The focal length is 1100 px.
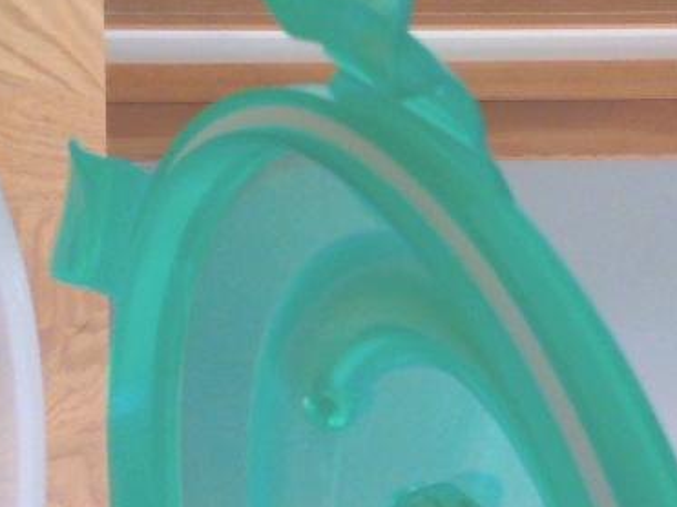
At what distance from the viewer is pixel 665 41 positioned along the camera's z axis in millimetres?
2101

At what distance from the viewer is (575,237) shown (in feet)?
7.914

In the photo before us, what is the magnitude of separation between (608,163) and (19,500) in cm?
204.3

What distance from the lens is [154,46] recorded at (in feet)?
7.216

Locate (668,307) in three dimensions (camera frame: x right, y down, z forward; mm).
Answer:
(714, 117, 2374)

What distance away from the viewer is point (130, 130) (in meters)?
2.380

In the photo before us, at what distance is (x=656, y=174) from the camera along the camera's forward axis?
92.19 inches

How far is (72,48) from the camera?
529 mm

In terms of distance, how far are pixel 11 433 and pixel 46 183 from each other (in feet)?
0.363

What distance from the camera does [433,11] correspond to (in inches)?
80.35

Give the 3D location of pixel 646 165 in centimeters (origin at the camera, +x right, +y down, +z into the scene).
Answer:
(66.2, -19.0, 234.4)

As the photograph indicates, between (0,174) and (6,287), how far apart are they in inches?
1.80

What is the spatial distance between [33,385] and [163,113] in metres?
1.928

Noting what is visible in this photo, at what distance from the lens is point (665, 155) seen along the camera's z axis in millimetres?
2313

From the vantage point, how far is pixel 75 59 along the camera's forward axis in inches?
21.08

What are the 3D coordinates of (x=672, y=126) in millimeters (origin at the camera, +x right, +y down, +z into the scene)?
(707, -269, 2310)
